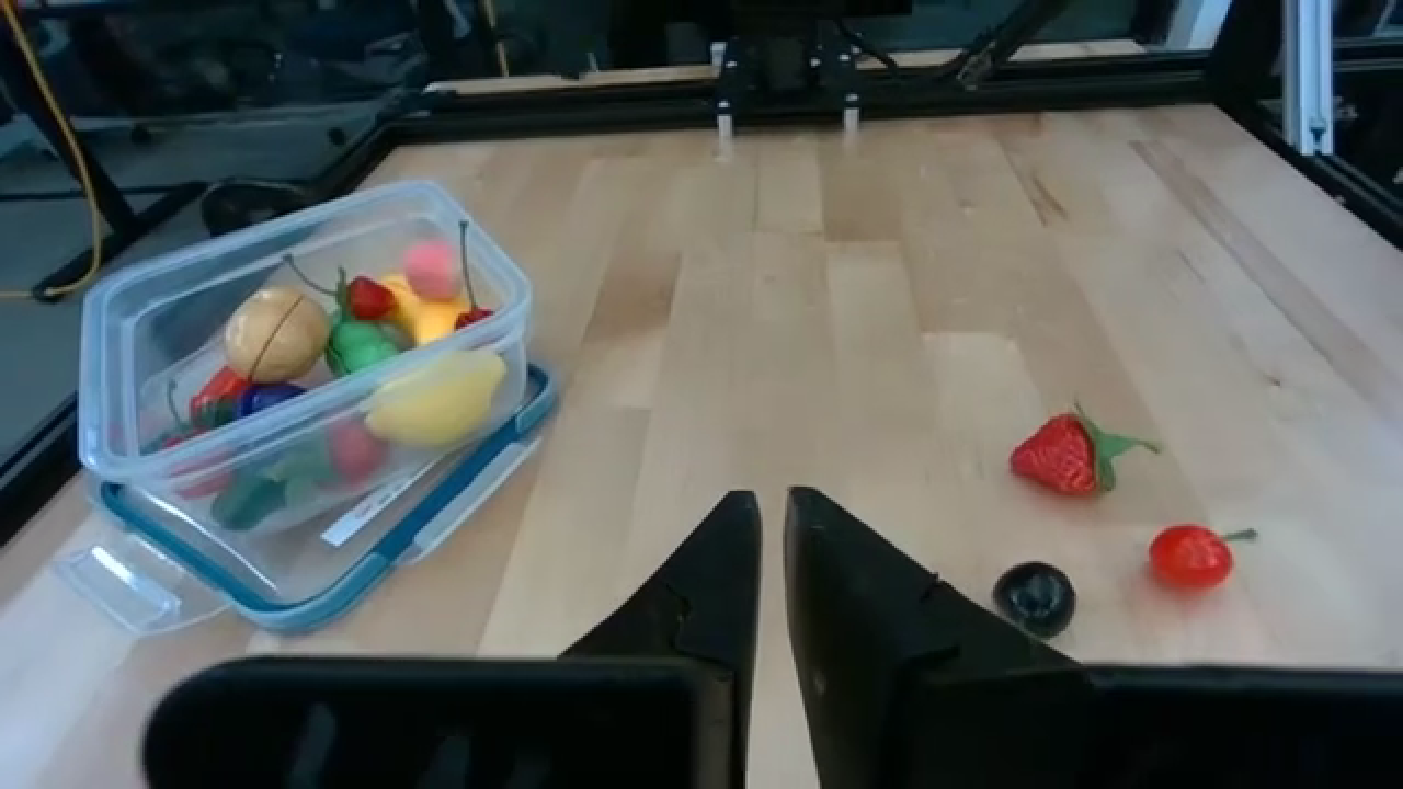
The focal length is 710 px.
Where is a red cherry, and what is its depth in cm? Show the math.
Position in the image: (1189, 555)
Endpoints: (1203, 527), (1203, 590)
Span in the image = 590 - 527 = 63 px
Physical span: about 2.2 cm
Distance from the camera = focal length * physical span / span in the image = 710 * 2.2 / 63 = 24.8 cm
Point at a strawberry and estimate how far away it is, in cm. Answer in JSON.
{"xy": [1062, 456], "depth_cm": 28.2}
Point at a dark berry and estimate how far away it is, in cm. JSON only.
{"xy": [1035, 592], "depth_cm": 23.8}
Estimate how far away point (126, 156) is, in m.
2.96
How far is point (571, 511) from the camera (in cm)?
30.3
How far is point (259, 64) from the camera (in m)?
2.98
